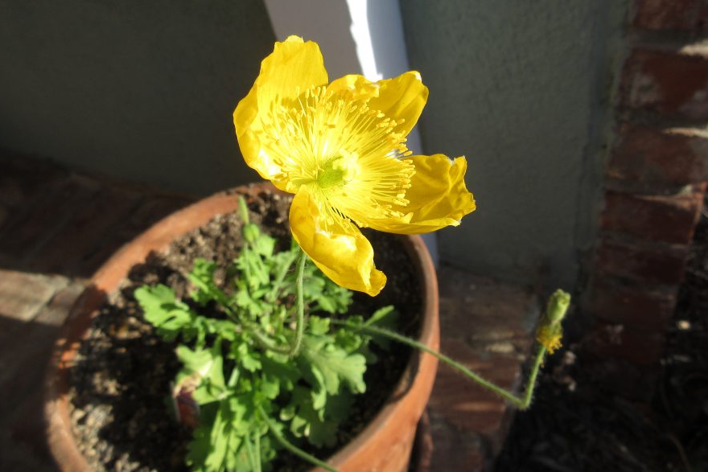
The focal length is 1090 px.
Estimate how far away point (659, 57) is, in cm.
42.0
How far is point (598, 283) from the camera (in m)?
0.520
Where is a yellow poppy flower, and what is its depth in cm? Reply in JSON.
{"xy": [347, 159], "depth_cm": 37.1}
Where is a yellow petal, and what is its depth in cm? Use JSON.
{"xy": [273, 92], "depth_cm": 34.5}
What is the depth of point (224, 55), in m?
0.546
